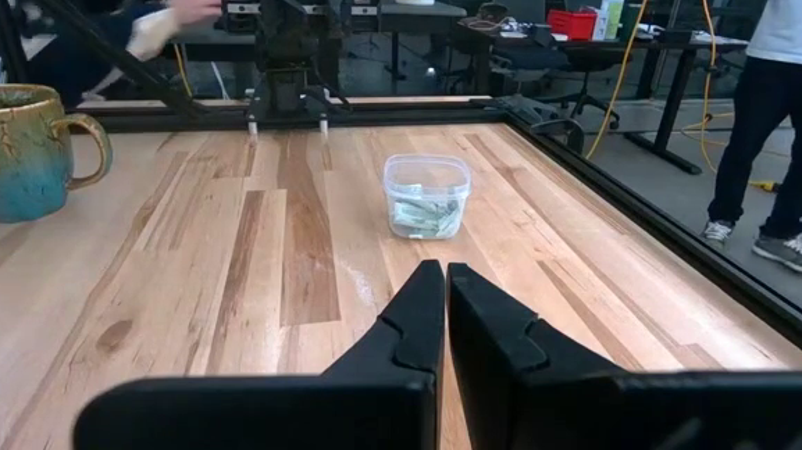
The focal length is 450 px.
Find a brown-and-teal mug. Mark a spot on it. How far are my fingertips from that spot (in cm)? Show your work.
Where the fingertips would meet: at (450, 278), depth ~ 10.9 cm
Brown-and-teal mug: at (17, 152), depth ~ 38.7 cm
Forward = object depth - fingertip depth = 38.7 - 10.9 = 27.8 cm
Right of the fingertips ~ -34.8 cm
Down from the fingertips ~ -6.2 cm
Distance = sqrt(forward**2 + right**2 + down**2) = sqrt(27.8**2 + (-34.8)**2 + (-6.2)**2) = 45.0 cm
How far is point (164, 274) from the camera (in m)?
0.367
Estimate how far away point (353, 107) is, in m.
0.778
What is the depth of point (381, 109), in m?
0.784
